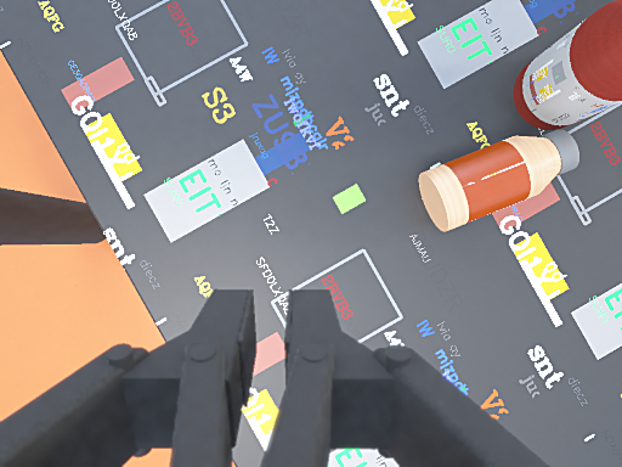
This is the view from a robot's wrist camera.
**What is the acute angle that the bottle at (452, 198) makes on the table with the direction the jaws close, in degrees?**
22°

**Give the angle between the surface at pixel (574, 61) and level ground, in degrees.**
90°

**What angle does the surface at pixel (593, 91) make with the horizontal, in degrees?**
90°

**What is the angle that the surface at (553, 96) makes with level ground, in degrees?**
90°

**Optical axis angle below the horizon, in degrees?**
88°

